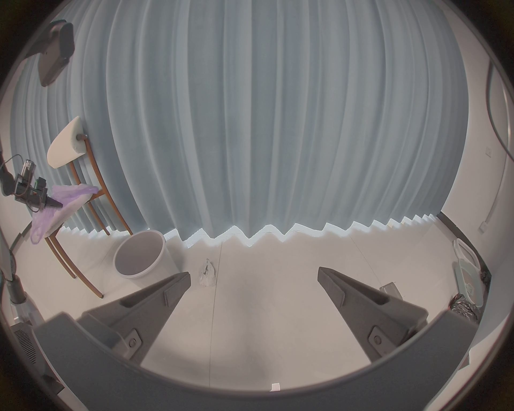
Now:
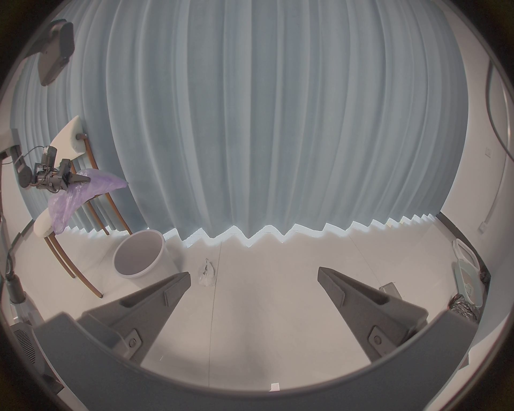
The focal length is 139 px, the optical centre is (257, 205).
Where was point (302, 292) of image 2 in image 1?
[303, 292]
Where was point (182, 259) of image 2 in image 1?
[182, 260]
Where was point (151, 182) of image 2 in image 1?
[151, 182]
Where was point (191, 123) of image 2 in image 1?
[191, 123]
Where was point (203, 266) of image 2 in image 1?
[204, 266]
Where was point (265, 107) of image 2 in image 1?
[265, 107]
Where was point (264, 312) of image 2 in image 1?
[265, 312]
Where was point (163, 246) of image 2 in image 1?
[164, 246]
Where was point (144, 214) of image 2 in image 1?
[145, 214]
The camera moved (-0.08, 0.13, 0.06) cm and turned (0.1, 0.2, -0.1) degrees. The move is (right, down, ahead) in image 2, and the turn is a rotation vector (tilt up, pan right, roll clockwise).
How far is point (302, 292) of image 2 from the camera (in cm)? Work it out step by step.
Same point in image 1: (303, 292)
Lens distortion: too large to triangulate
Depth ≈ 52.3 cm
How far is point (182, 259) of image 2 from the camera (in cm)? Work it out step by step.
Same point in image 1: (182, 260)
Lens distortion: too large to triangulate
Depth ≈ 64.9 cm
